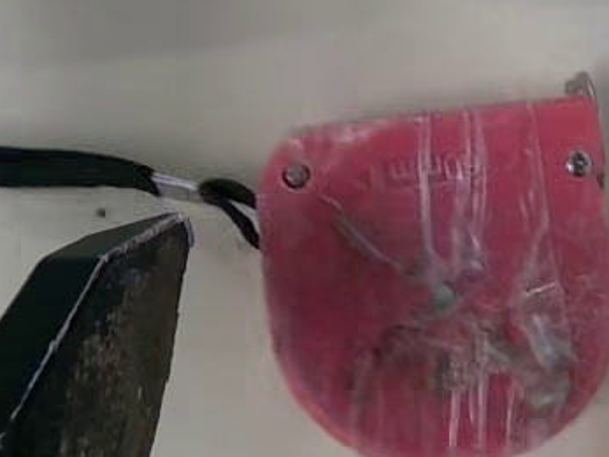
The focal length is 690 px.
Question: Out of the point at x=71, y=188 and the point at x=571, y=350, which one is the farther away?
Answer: The point at x=71, y=188

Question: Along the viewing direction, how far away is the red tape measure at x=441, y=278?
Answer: About 10.4 centimetres

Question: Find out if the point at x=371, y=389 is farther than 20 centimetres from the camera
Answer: Nope

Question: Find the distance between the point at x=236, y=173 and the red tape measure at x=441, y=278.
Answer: About 4.1 centimetres

